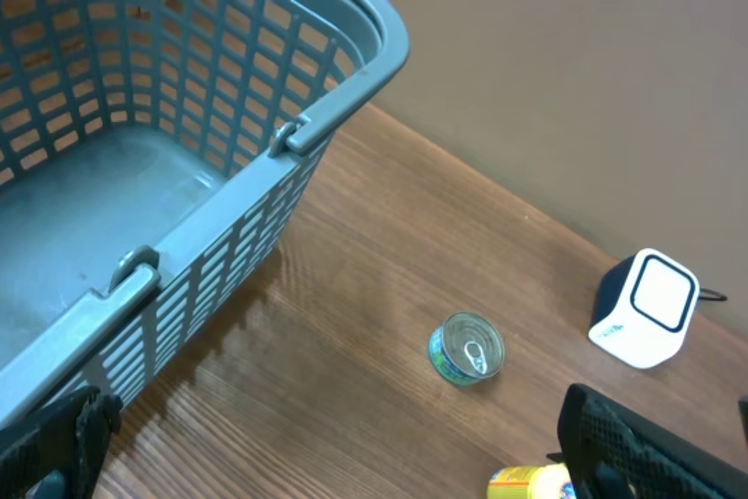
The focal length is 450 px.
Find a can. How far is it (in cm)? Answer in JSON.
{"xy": [466, 345], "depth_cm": 48.1}
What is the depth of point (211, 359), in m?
0.43
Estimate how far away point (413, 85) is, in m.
0.67
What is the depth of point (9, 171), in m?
0.42
